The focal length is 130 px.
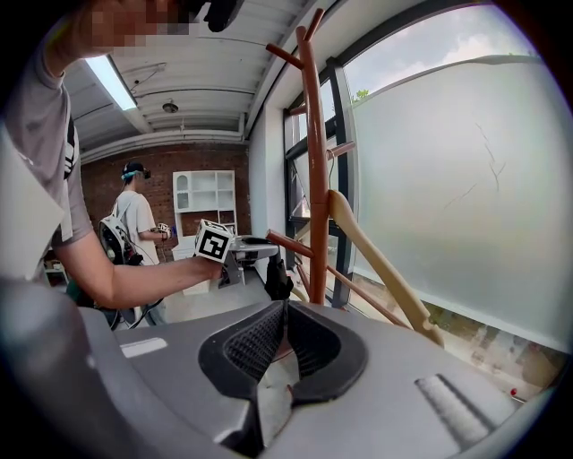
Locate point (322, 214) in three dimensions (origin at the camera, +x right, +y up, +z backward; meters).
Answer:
(0.059, 0.025, -0.220)

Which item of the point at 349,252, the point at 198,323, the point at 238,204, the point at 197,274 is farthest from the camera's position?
the point at 238,204

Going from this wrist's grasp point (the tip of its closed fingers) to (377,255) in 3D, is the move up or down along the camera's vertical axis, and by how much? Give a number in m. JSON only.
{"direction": "up", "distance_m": 0.023}

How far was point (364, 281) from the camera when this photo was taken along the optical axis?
0.935 meters

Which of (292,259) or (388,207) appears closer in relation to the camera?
(388,207)

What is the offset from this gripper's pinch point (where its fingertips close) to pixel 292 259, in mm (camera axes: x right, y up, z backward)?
(81, -360, -1749)

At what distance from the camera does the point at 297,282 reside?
152.2cm

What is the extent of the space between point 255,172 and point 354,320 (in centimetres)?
223.5

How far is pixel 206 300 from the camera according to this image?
169.9 centimetres

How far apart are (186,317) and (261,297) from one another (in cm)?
108.6

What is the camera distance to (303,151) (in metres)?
1.361

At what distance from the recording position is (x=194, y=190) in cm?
193.6

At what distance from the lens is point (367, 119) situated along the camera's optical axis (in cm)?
70.8

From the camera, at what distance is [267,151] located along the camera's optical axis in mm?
1536

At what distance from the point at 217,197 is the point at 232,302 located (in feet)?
5.498

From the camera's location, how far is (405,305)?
10.2cm

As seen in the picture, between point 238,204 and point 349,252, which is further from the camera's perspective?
point 238,204

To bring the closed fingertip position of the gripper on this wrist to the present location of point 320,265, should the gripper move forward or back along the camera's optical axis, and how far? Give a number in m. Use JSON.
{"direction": "forward", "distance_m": 0.129}

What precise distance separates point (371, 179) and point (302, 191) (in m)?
1.032

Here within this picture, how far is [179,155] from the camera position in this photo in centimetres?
192.7

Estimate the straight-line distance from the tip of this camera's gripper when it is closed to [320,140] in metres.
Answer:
0.232

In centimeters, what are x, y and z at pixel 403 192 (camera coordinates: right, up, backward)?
(66.1, 21.3, -61.7)

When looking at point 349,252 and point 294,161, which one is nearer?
point 349,252

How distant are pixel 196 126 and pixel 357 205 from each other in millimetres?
3040

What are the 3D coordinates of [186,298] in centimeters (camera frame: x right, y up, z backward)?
(-155.6, -105.9, -169.0)

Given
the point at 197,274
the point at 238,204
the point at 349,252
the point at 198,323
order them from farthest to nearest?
the point at 238,204 > the point at 349,252 > the point at 197,274 > the point at 198,323

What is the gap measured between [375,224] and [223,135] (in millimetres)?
2560
